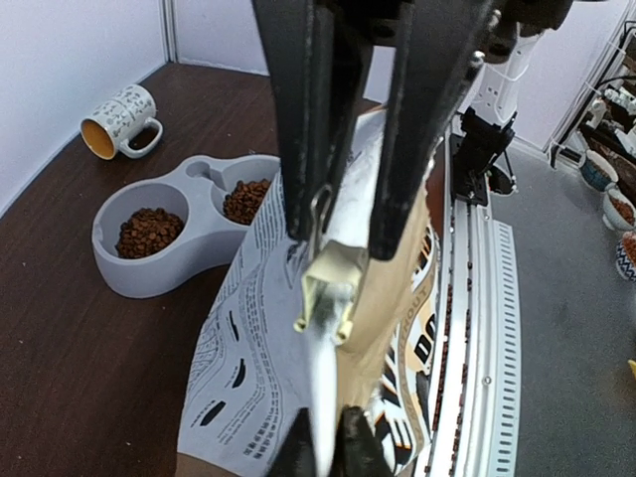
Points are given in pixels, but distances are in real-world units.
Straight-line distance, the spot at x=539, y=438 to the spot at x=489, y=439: 7.8 centimeters.
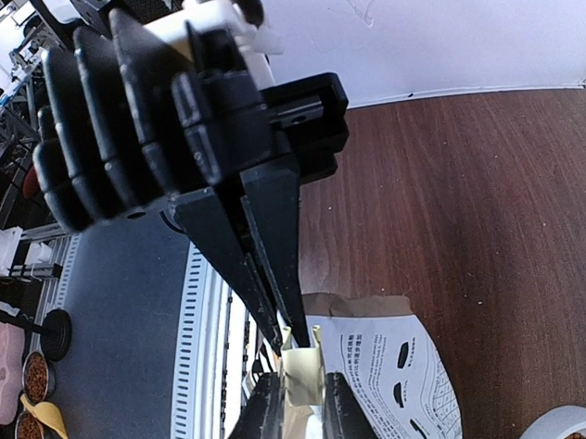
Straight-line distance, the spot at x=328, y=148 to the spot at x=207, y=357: 37.1 centimeters.
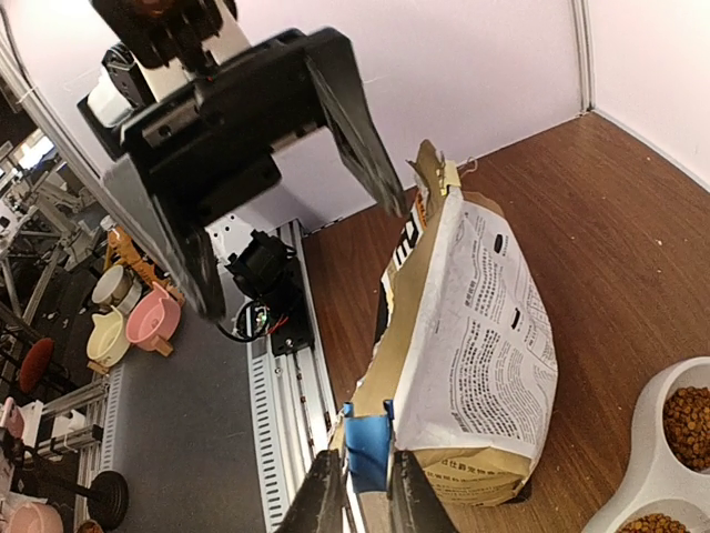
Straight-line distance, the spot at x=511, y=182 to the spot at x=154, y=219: 62.5 centimeters.
